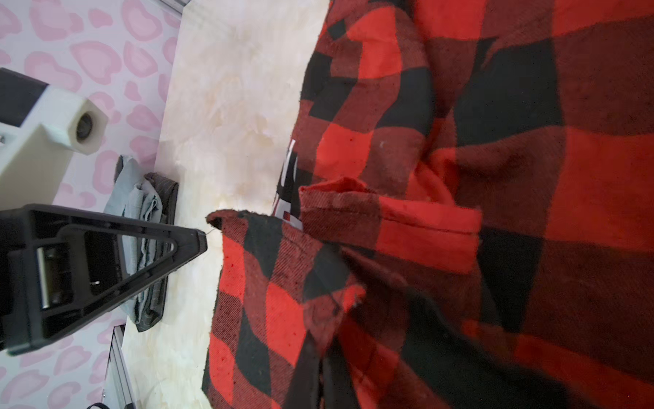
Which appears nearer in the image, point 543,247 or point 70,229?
point 543,247

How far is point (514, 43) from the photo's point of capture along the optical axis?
4.16 inches

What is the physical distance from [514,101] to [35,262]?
0.224 m

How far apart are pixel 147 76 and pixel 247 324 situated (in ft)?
2.081

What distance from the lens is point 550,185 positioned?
94mm

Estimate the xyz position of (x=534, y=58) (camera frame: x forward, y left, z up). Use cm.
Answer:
(10.0, -8.2, 5.4)

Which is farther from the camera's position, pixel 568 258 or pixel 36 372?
pixel 36 372

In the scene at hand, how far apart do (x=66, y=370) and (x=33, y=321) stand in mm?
695

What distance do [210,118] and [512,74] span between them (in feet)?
1.162

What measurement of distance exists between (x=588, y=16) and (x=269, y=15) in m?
0.279

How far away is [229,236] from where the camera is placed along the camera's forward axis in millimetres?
150

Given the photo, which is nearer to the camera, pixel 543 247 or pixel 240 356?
pixel 543 247

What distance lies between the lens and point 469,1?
12.9 centimetres

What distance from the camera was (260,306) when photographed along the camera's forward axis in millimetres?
126

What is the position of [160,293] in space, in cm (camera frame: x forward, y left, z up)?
(38.6, 27.0, -13.4)

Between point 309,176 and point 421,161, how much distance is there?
0.249ft

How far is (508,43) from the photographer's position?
0.353 feet

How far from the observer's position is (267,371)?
120mm

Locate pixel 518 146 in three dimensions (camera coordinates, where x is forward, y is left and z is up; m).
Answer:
(0.099, -0.075, 0.021)

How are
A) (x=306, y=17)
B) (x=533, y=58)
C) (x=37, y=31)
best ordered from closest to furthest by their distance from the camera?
(x=533, y=58) < (x=306, y=17) < (x=37, y=31)

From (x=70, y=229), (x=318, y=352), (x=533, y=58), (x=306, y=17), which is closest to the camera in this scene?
(x=318, y=352)

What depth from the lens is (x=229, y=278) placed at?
15.2 cm

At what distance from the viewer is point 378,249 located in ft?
0.332
